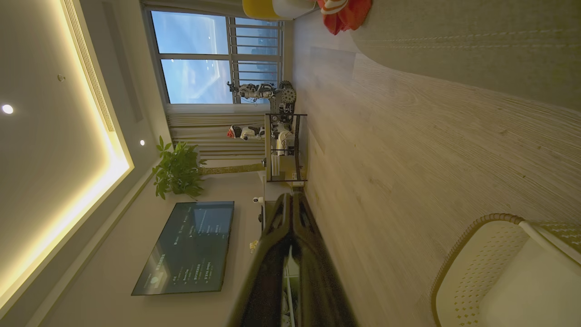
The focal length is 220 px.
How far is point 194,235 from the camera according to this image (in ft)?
8.36

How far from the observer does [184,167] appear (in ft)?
10.98

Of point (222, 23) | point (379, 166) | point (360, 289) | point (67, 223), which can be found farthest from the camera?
point (222, 23)

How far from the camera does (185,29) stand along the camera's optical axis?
335.6cm

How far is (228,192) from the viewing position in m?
3.21

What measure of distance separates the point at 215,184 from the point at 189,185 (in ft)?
1.22

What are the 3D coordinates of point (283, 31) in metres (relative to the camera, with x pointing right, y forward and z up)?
(-0.101, 3.309, 1.948)

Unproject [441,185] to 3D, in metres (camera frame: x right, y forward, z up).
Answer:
(0.425, 0.637, -0.061)

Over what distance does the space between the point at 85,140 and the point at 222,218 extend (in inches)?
72.89

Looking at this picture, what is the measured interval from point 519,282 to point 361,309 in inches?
41.87

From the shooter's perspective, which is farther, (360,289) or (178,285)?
(178,285)

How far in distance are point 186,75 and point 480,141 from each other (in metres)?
4.05

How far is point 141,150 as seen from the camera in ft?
11.64

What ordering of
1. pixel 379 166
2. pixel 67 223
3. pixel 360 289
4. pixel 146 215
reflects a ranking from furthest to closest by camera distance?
pixel 146 215, pixel 67 223, pixel 360 289, pixel 379 166

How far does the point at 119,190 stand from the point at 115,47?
1.95 metres

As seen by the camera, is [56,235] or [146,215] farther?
[146,215]

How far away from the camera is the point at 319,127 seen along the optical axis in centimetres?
201.6

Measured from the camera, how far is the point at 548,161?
381 mm

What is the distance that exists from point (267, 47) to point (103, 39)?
2.18 metres

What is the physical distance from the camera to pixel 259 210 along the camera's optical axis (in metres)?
2.86

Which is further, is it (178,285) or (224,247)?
(224,247)

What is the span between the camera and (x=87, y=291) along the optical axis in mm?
2047

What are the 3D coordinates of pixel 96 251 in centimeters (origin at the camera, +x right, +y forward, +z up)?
(-208.0, 239.4, -93.6)
